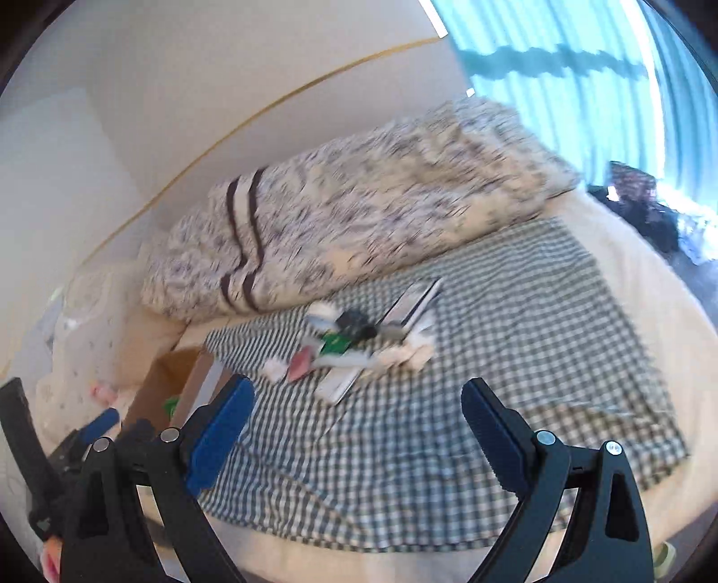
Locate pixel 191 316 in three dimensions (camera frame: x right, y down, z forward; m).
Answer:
(-0.639, 0.059, 0.917)

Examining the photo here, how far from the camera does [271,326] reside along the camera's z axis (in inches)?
28.03

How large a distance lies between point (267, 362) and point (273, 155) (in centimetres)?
113.5

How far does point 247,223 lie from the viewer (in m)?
0.916

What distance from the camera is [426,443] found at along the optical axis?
329 mm

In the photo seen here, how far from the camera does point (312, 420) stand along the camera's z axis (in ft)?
1.441

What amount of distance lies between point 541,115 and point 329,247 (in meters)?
1.363

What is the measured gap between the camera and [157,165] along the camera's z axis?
1259mm

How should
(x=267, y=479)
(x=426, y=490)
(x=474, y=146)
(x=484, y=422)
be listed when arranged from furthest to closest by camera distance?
1. (x=474, y=146)
2. (x=267, y=479)
3. (x=426, y=490)
4. (x=484, y=422)

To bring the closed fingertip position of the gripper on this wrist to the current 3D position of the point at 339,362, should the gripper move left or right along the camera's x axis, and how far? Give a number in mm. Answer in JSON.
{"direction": "left", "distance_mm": 35}

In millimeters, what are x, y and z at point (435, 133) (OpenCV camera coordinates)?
(219, -477, 666)

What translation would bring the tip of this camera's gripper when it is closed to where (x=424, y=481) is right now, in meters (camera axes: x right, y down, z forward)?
(0.080, 0.188, 0.154)

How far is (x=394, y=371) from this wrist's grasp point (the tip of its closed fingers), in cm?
33.3

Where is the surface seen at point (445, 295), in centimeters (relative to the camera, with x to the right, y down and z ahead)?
(16.6, -1.0, 51.4)

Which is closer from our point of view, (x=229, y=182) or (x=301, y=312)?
(x=301, y=312)

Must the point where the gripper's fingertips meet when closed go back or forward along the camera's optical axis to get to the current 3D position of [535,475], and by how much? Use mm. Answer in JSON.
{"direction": "back", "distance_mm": 76}

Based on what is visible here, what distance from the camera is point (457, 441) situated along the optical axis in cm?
31.4

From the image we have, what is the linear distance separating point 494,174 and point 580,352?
0.431m

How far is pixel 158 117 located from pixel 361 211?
1.546 metres

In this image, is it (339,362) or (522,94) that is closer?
(339,362)

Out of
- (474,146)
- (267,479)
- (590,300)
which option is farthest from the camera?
(474,146)

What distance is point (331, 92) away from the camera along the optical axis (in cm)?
101.0

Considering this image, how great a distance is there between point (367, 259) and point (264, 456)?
18.47 inches

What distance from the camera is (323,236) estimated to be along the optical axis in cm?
75.7

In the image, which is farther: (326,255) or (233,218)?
(233,218)

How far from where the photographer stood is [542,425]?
0.262 meters

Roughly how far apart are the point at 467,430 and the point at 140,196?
2.194 m
